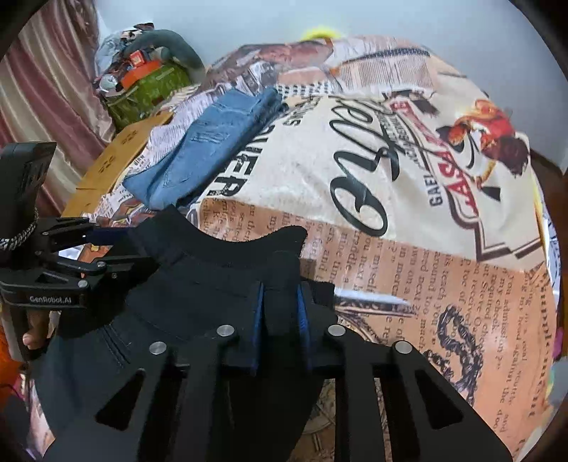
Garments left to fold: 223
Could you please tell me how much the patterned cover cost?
I'm afraid the photo can't show what the patterned cover cost.
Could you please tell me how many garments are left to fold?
223 garments
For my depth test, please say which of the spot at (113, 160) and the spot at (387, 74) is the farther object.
The spot at (113, 160)
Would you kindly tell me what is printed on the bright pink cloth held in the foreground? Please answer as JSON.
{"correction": "The cloth held in the foreground is black or very dark, not bright pink.", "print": "none visible"}
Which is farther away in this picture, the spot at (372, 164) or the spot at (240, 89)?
The spot at (240, 89)
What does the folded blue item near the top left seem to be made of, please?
It seems to be made of denim fabric.
